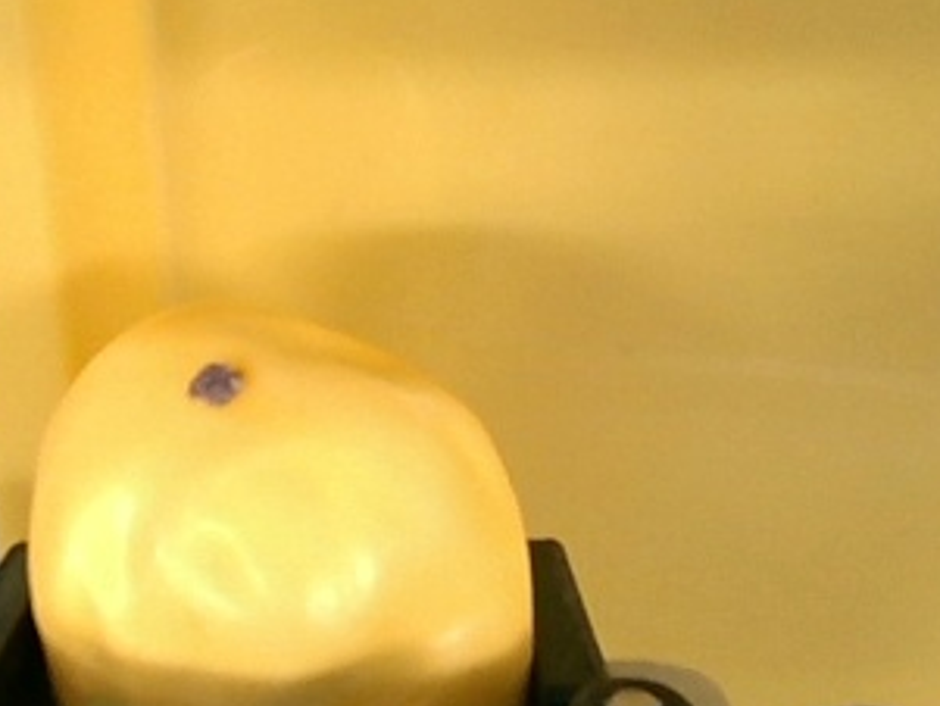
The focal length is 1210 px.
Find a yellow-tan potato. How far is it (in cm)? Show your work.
Location: (276, 616)
Edges: (40, 625), (533, 604)
Size in the image = sqrt((533 - 40)^2 + (625 - 604)^2) = 493 px
Actual size: about 5.2 cm
Distance = focal length * actual size / size in the image = 1210 * 5.2 / 493 = 12.8 cm
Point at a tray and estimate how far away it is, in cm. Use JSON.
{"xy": [697, 54], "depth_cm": 17.6}
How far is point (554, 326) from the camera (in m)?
0.191
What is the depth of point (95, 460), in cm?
12.6
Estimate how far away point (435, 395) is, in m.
0.137
